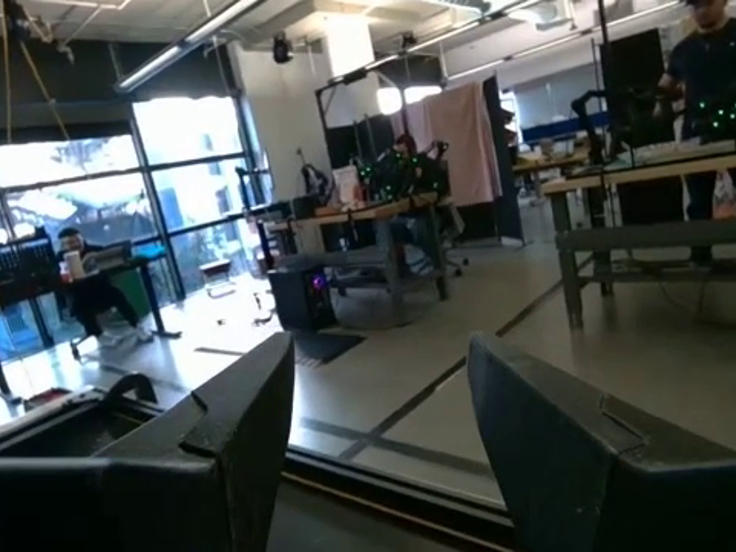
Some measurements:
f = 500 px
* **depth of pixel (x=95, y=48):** 12.9ft
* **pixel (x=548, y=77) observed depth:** 16.3ft
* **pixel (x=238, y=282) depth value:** 14.5ft
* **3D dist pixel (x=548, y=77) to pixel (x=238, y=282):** 11.8ft
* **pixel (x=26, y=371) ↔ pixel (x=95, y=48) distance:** 8.5ft
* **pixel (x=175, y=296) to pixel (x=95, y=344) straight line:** 2.5ft
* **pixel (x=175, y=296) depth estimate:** 13.9ft
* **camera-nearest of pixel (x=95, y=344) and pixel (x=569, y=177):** Pixel (x=569, y=177)
